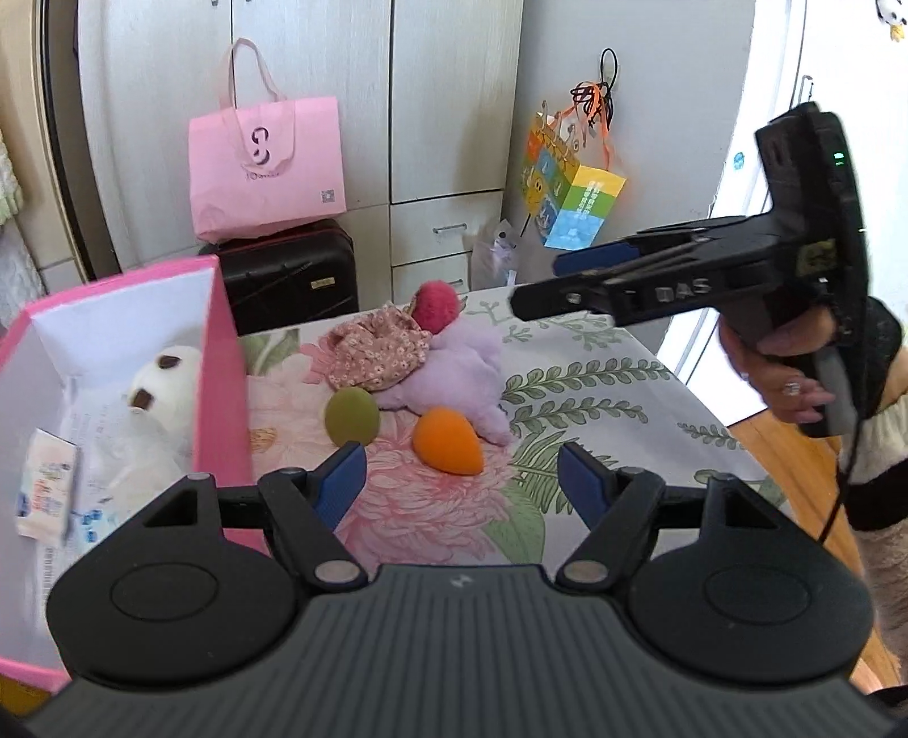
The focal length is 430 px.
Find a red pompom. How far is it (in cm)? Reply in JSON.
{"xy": [434, 306], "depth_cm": 35.8}
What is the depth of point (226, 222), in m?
0.71
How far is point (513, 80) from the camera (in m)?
0.94
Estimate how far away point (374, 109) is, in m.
0.85
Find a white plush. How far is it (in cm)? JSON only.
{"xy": [158, 386], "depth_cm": 23.2}
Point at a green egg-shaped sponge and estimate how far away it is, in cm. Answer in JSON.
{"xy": [352, 415], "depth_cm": 27.9}
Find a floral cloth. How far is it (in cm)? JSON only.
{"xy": [374, 352], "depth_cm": 31.2}
